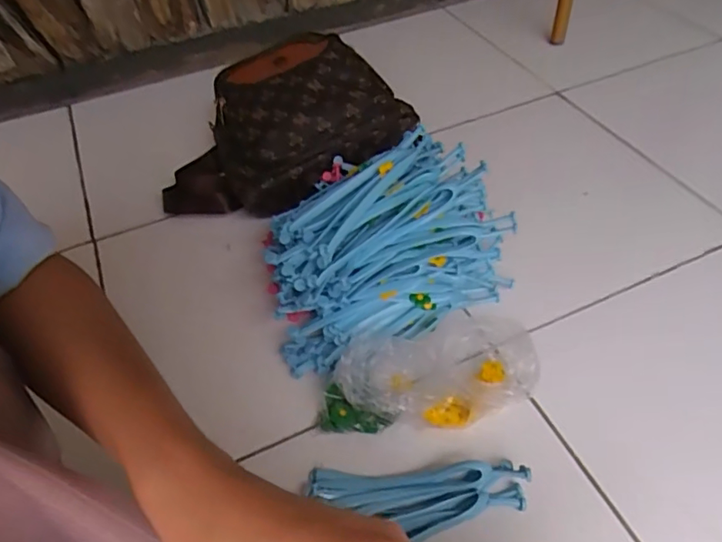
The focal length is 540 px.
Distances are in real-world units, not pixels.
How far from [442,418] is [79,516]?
0.372m

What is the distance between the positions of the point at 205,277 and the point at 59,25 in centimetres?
52.6

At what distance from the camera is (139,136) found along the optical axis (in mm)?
1006

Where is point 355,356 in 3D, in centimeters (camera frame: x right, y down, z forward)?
(-0.6, 8.5, 53.5)

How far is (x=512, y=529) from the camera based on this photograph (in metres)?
0.527

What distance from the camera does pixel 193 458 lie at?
0.208m

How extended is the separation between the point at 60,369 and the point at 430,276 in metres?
0.392

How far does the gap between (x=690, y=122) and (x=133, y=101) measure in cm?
98.4

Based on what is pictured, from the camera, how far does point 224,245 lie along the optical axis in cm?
72.9

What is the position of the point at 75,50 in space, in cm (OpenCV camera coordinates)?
(-47.9, -37.0, 90.9)

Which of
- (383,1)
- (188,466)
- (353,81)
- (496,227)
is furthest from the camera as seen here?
(383,1)

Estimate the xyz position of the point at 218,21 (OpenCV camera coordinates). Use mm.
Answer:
(-257, -453, 983)

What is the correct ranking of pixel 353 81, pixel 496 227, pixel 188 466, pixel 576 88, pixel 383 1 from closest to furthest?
pixel 188 466, pixel 496 227, pixel 353 81, pixel 576 88, pixel 383 1

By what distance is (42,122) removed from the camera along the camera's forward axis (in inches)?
36.50

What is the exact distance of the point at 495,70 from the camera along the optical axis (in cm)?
107.5

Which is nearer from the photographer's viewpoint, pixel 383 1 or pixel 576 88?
pixel 576 88

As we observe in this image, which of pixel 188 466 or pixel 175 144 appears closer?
pixel 188 466

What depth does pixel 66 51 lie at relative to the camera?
2.970ft

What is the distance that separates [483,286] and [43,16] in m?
0.817

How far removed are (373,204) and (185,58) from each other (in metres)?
0.617

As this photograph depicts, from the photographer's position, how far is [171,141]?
101.3cm

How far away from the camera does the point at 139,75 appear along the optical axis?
971 mm

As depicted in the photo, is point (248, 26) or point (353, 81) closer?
point (353, 81)
